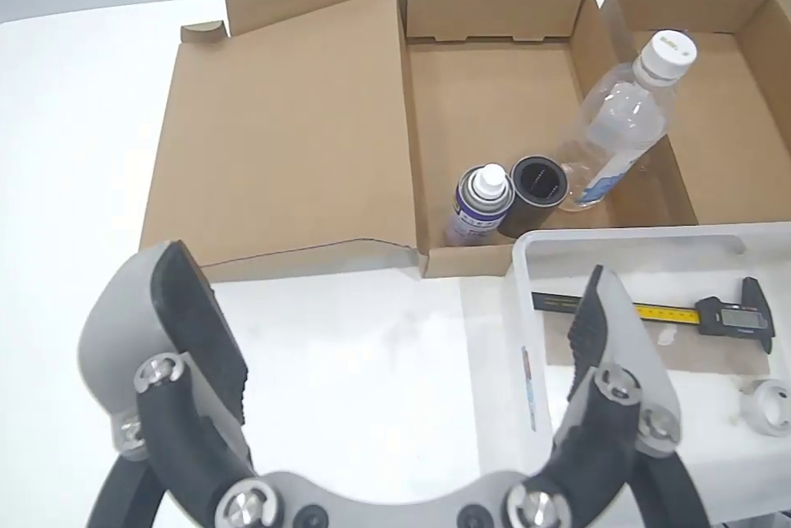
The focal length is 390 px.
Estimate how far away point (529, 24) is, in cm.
45.6
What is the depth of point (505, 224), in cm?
37.1
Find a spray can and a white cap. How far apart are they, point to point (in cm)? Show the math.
Spray can: pixel (486, 188), depth ≈ 28.9 cm
White cap: pixel (668, 56), depth ≈ 23.6 cm
Offset across the image ≈ 12.8 cm
Depth offset = 28.9 - 23.6 = 5.3 cm
Total distance = sqrt(offset across the image^2 + depth offset^2) = sqrt(12.8^2 + 5.3^2) = 13.9 cm
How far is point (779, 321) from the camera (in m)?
0.361
